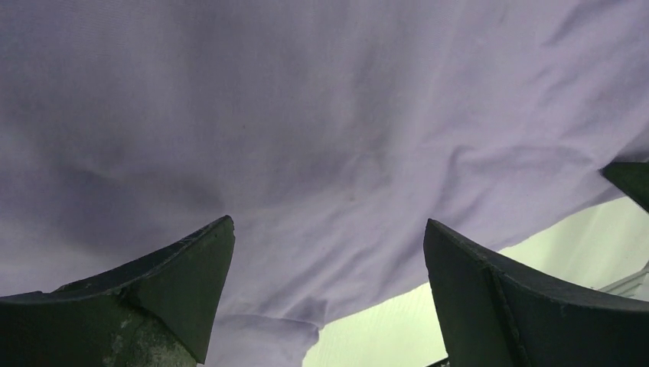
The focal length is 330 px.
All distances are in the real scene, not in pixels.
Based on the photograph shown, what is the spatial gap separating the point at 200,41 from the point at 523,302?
0.132m

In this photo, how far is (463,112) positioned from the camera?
0.203 metres

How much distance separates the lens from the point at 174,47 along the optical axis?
12.0cm

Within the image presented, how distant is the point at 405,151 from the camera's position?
7.69 inches

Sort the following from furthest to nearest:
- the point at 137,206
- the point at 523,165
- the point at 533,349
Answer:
the point at 523,165, the point at 137,206, the point at 533,349

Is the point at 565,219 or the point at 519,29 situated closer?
the point at 519,29

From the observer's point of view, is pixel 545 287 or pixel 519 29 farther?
pixel 519 29

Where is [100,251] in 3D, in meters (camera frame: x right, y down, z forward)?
(-0.098, 0.027, 0.139)

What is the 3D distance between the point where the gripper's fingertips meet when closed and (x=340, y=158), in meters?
0.043

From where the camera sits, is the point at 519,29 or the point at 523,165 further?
the point at 523,165

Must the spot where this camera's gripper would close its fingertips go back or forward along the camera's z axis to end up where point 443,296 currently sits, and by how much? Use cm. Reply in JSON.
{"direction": "back", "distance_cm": 2.7}

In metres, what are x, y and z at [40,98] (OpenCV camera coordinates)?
(-0.096, -0.029, 0.109)

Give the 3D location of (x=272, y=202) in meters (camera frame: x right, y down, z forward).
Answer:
(-0.030, 0.008, 0.169)

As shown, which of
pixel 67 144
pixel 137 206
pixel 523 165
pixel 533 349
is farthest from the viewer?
pixel 523 165

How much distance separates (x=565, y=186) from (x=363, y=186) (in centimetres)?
24.1

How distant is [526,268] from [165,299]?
0.320 ft

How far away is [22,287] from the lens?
5.17 inches

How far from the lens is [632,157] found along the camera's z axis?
319 millimetres

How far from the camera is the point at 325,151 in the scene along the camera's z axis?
0.170 m

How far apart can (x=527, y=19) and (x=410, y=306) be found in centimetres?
22.4

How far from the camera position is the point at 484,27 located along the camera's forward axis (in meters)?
0.181

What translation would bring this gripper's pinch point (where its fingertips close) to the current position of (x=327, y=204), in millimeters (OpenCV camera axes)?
(0, -7, 37)

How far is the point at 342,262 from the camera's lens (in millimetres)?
214

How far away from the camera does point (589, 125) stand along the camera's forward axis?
0.932ft

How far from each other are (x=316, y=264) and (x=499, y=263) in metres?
0.125

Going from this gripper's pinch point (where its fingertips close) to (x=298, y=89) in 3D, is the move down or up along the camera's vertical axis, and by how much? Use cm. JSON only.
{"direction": "up", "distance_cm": 6.1}

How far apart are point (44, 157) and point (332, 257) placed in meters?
0.148
